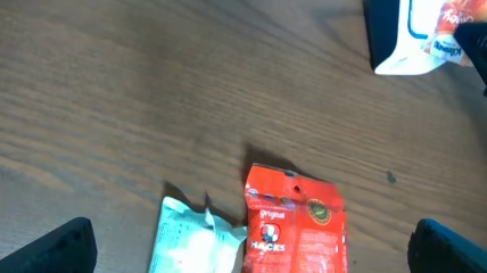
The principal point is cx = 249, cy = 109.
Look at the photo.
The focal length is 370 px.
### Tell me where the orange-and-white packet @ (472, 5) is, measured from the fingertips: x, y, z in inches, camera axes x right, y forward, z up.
(8.4, 10.0, 5.2)

